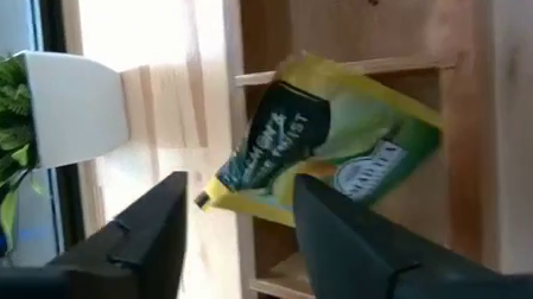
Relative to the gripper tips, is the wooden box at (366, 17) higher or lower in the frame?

Higher

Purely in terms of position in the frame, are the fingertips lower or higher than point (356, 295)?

Higher

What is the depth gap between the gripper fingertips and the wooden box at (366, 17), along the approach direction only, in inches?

Around 2.3 inches

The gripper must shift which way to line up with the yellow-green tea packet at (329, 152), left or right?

Right

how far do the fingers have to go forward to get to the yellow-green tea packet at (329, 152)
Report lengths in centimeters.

Around 1.7 centimeters

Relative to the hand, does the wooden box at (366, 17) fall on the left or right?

Right

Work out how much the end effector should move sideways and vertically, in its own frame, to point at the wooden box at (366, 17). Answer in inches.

Right 2.0 inches and up 1.8 inches

